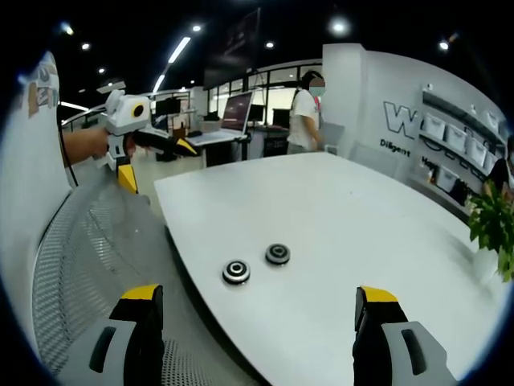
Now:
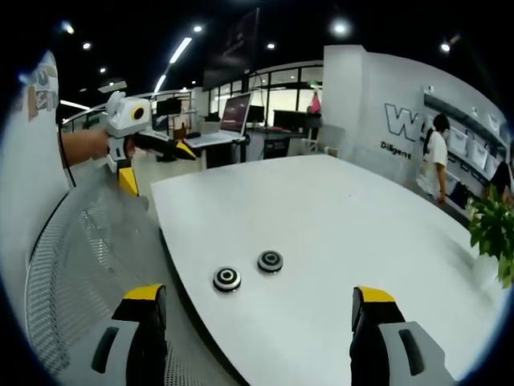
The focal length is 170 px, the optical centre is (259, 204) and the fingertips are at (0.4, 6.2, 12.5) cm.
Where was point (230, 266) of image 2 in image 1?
[239, 259]
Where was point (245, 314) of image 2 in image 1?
[253, 308]
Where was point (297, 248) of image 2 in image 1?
[302, 242]
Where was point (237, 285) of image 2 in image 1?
[246, 278]
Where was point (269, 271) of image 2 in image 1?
[277, 263]
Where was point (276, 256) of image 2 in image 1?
[284, 249]
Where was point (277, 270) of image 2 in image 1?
[285, 263]
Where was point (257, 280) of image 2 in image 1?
[265, 273]
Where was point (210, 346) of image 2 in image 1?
[221, 341]
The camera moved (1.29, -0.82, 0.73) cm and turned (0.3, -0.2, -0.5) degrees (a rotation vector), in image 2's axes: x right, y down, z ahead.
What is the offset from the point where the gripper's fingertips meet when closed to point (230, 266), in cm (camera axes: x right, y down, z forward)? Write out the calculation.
Match in image 1: (239, 259)
Lens distortion: small
With the camera's turn undone = (239, 259) rotated by (-0.3, 0.2, 0.5) degrees = (239, 260)
Disparity in x = 239 - 230 = 9 px, too small to triangulate
Estimated depth ≈ 25.5 cm
Right of the camera ≈ -4.6 cm
Down from the camera ≈ 9.9 cm
From the fingertips = (right, down, depth) - fingertips = (-4.6, 9.9, 25.5) - (0.4, 6.2, 12.5) = (-5.0, 3.7, 13.0) cm
Between the fingers? no
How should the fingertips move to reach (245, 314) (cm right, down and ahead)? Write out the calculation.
Match in image 1: (253, 308)
Lens distortion: too large to triangulate
Estimated depth ≈ 20.1 cm
Right of the camera ≈ -1.9 cm
Down from the camera ≈ 15.2 cm
From the fingertips = (right, down, depth) - fingertips = (-1.9, 15.2, 20.1) - (0.4, 6.2, 12.5) = (-2.3, 9.0, 7.6) cm
Between the fingers? no
